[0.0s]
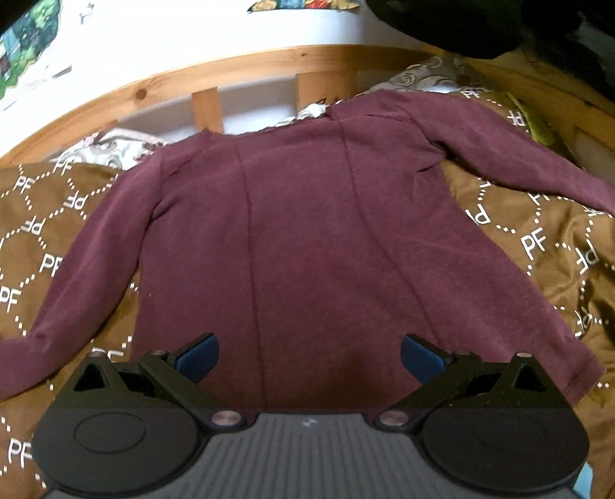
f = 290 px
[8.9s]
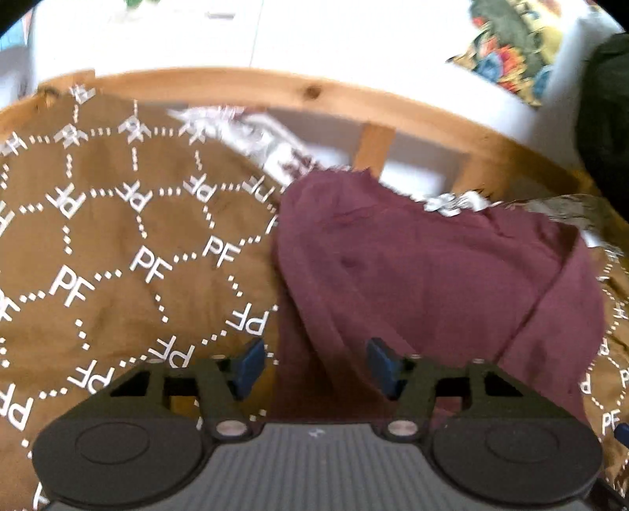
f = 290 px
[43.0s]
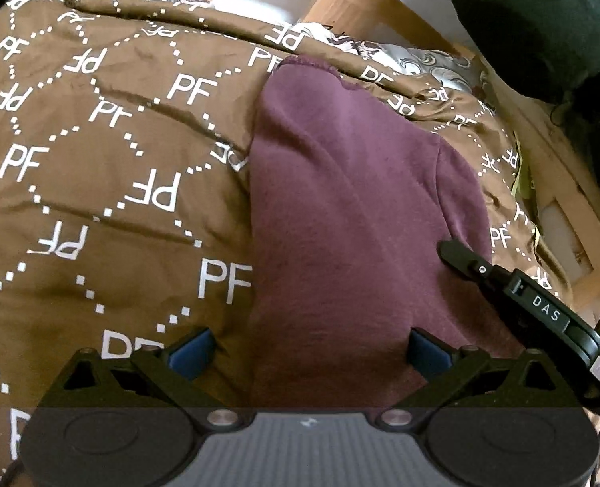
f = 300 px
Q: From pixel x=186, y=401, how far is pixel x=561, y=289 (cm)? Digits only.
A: 46.8
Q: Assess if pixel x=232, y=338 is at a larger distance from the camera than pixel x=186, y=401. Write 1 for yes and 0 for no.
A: 1
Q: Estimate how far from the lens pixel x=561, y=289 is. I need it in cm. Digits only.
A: 29.9
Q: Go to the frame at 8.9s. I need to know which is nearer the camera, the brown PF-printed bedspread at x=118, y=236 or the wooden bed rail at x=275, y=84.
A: brown PF-printed bedspread
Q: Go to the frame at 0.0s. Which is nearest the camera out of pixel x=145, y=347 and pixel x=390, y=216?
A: pixel x=145, y=347
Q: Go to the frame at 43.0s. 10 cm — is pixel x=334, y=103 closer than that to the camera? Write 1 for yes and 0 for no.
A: 0
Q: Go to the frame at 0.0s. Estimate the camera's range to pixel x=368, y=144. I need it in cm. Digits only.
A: 31.1
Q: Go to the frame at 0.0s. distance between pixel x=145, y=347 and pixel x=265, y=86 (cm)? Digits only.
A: 46.5
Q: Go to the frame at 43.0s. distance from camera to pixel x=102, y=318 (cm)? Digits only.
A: 12.0
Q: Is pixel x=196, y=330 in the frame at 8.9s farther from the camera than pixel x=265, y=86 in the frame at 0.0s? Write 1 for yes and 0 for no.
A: 0
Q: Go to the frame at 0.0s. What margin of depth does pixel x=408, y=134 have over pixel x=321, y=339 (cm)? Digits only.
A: 10.2
